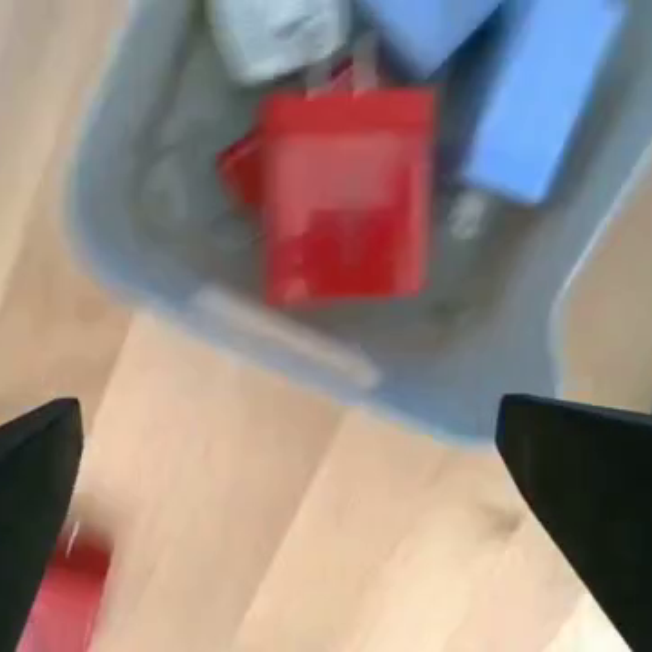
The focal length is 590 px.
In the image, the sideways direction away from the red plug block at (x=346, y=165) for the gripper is left.
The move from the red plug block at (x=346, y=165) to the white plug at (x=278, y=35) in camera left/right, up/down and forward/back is 2.0cm left, 3.2cm up and 0.9cm back.
